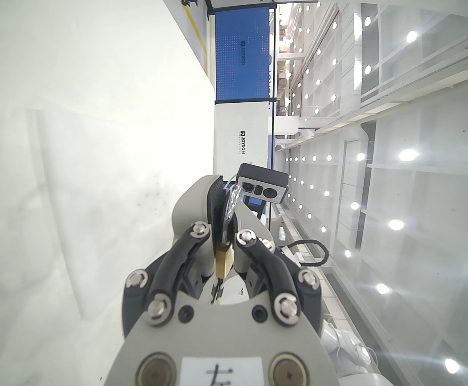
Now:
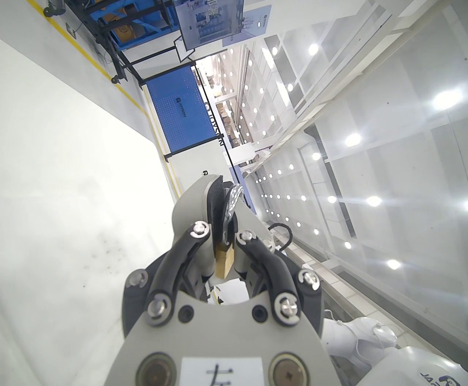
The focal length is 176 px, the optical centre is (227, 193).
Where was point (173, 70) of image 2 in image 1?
[249, 7]
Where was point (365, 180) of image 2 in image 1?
[399, 201]
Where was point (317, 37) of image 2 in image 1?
[421, 25]
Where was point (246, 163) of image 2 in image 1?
[284, 137]
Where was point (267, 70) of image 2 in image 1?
[350, 40]
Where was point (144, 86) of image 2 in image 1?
[212, 16]
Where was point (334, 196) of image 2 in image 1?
[359, 203]
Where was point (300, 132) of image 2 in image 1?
[356, 124]
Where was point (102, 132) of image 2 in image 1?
[179, 62]
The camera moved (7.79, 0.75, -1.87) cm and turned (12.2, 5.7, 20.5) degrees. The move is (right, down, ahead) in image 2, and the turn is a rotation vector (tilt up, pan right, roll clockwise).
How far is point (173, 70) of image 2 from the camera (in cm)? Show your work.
Match in image 1: (249, 7)
Lens distortion: too large to triangulate
Estimated depth ~ 322.9 cm
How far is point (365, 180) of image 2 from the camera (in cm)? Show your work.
Match in image 1: (399, 201)
Lens distortion: too large to triangulate
Estimated depth ~ 371.9 cm
